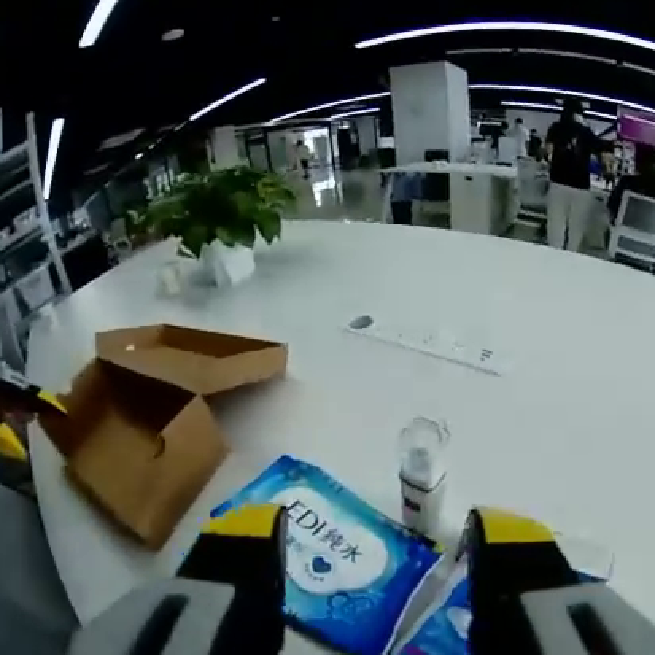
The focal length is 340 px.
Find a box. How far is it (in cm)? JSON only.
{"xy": [142, 441], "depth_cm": 36.6}
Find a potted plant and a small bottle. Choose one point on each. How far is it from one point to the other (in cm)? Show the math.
Potted plant: at (215, 213), depth ≈ 65.4 cm
Small bottle: at (423, 437), depth ≈ 21.0 cm
Difference in the image plane ≈ 54.5 cm
Depth difference = 65.4 - 21.0 = 44.4 cm
Distance = √(difference in the image plane² + depth difference²) = √(54.5² + 44.4²) = 70.3 cm
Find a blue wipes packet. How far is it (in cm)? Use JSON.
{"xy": [356, 568], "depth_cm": 21.0}
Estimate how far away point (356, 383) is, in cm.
44.2
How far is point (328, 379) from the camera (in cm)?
45.4
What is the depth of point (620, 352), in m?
0.44
